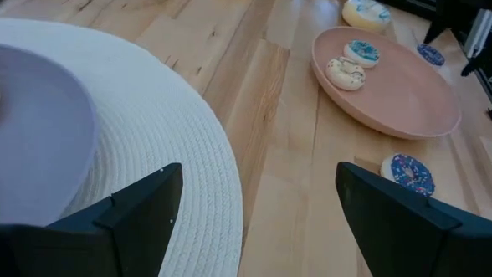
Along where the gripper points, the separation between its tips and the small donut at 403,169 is one hundred twenty-eight millimetres.
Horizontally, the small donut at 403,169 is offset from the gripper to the right.
